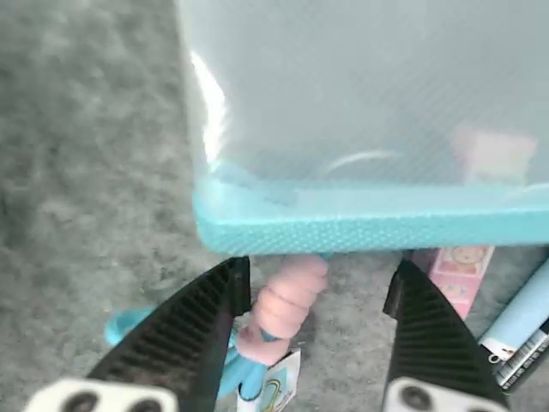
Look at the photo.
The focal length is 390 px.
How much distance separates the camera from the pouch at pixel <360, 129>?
Roughly 11.4 centimeters.
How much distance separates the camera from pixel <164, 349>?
Roughly 8.8 centimeters.
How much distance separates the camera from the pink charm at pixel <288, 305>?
Roughly 11.8 centimeters.
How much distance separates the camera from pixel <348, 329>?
Roughly 14.9 centimeters.
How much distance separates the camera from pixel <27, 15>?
Roughly 10.2 centimeters.
